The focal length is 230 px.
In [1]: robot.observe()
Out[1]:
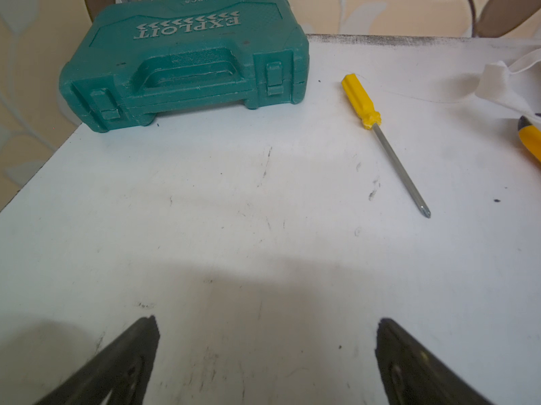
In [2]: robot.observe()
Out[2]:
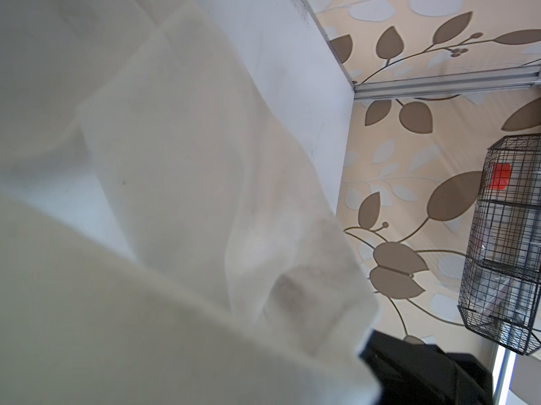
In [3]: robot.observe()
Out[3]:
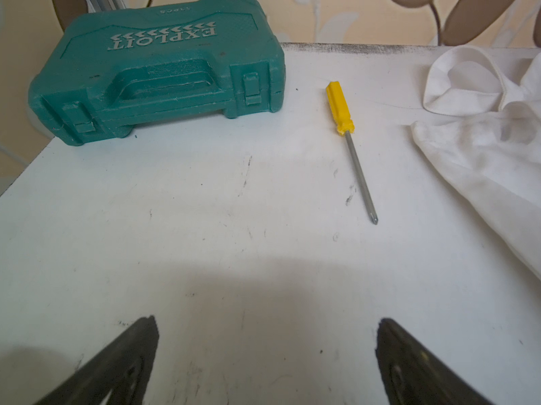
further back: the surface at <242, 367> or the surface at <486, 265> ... The surface at <486, 265>
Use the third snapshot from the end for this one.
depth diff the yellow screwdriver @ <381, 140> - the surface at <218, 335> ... 7.2 centimeters
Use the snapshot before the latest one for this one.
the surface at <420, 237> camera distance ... 61.3 centimeters
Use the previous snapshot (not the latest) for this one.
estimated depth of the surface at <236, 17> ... 24.1 centimeters
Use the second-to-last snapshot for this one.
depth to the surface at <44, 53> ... 12.8 centimeters
